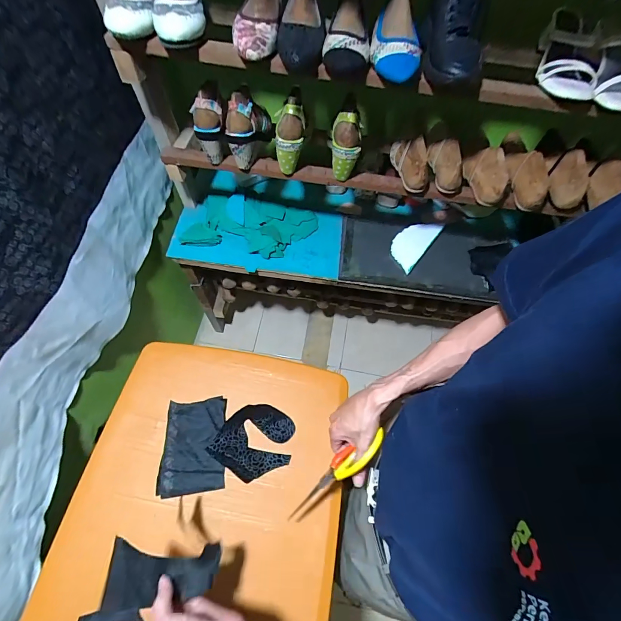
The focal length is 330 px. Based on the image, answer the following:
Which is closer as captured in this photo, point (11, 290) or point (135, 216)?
point (11, 290)

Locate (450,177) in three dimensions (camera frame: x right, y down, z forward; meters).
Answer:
(0.322, -0.306, 0.771)

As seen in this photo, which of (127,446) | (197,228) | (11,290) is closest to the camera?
(11,290)

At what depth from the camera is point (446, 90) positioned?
0.603 metres

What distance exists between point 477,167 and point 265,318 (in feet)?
3.528

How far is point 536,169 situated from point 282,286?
77.3cm

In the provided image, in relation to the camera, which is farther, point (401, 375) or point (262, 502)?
point (262, 502)

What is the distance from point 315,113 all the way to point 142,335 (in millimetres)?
1084

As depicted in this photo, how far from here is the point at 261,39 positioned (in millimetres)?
557

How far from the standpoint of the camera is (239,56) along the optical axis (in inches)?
22.93

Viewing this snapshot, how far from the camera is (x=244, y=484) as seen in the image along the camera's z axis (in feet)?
2.078

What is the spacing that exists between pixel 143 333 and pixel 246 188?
2.470 ft

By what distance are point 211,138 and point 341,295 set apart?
2.205ft

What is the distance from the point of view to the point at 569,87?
620 mm

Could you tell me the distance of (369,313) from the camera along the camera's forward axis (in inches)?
55.35

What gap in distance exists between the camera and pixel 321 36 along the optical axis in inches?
24.02

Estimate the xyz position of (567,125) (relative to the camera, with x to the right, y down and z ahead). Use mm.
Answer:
(707, -510, 921)

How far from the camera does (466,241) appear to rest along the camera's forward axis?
1.047 m

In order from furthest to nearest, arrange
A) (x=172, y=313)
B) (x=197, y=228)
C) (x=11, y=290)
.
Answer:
(x=172, y=313) → (x=197, y=228) → (x=11, y=290)

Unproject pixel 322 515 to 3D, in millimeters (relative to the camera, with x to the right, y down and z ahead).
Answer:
(23, 376, 614)

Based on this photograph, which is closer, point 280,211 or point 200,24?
point 200,24

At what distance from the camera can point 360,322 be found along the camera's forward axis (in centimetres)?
165.7

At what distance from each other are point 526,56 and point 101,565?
128.0 centimetres
